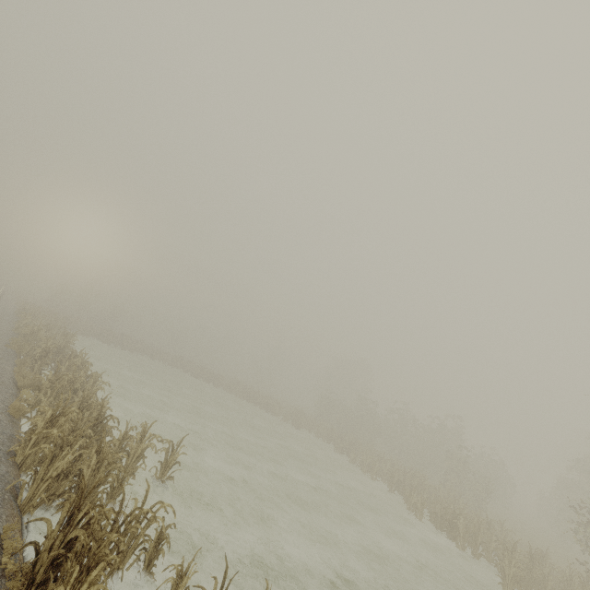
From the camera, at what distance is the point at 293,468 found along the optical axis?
18172 mm

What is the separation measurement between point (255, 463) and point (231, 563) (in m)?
9.34

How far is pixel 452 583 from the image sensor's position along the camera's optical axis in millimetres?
10828

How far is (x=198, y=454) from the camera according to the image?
45.6 feet

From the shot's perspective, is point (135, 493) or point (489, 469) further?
point (489, 469)

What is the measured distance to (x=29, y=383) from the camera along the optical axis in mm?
11078

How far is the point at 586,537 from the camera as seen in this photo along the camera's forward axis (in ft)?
42.1

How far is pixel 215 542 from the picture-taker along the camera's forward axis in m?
7.79

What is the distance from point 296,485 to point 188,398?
15.1 meters

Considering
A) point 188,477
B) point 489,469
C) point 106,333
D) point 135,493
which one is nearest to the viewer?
point 135,493

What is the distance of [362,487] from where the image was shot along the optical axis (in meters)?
20.2

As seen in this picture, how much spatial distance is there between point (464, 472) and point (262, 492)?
20648 millimetres

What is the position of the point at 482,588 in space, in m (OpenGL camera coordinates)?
(7.25, -11.35, -11.41)

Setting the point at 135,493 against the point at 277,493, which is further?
the point at 277,493

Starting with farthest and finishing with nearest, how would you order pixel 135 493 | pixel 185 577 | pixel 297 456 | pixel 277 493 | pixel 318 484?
pixel 297 456 > pixel 318 484 > pixel 277 493 > pixel 135 493 > pixel 185 577

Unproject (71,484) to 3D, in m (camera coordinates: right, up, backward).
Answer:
(-4.48, -3.80, -5.91)

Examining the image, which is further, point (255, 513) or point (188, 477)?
point (188, 477)

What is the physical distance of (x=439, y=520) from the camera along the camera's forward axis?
15797 millimetres

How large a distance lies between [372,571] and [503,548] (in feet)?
23.5

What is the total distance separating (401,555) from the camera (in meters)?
11.5

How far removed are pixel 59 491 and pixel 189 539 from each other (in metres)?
3.36

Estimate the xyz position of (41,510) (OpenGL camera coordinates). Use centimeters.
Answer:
(-512, -434, -594)
